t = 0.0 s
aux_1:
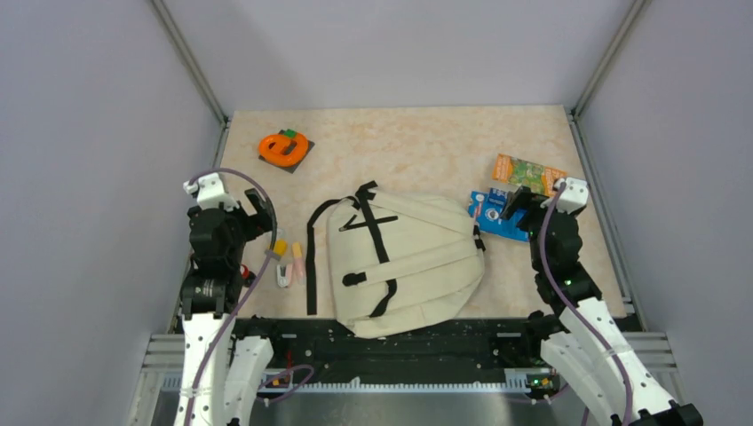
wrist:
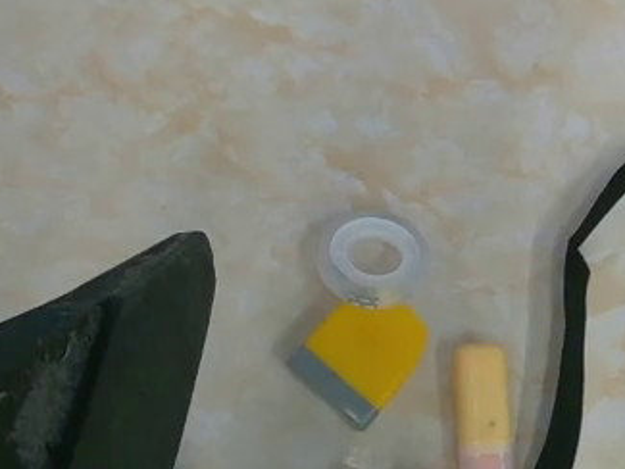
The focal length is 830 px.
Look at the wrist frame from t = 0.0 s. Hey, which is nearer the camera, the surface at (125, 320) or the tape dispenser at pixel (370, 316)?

surface at (125, 320)

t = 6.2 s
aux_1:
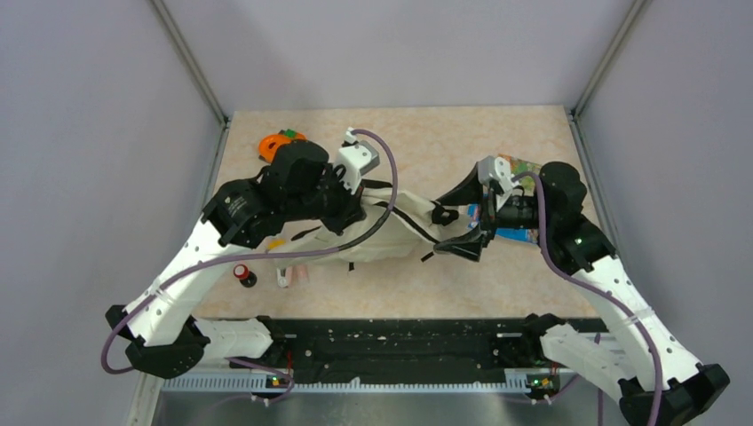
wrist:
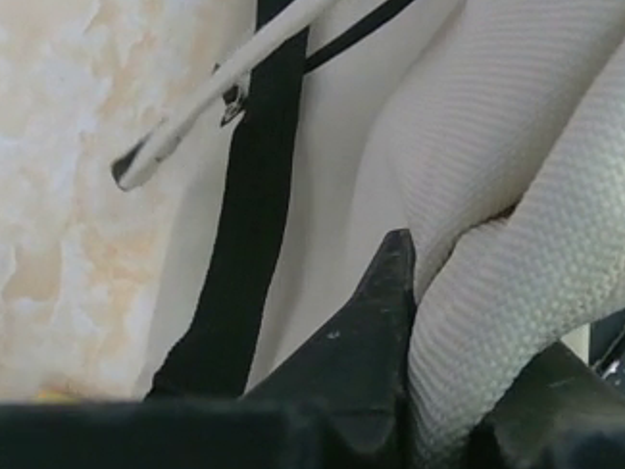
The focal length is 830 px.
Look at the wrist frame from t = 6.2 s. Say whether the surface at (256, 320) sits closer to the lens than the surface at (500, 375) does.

no

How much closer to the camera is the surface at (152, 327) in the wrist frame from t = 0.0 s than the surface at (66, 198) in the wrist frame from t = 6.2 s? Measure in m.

0.351

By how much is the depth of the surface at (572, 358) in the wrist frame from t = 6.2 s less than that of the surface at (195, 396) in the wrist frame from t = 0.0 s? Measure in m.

0.285

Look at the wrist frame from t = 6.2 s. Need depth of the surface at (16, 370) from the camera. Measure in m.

0.488

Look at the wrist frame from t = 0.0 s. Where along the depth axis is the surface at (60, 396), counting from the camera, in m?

0.101

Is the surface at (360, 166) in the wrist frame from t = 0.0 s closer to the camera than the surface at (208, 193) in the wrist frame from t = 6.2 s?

yes

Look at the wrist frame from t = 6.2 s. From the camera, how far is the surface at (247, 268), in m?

0.448

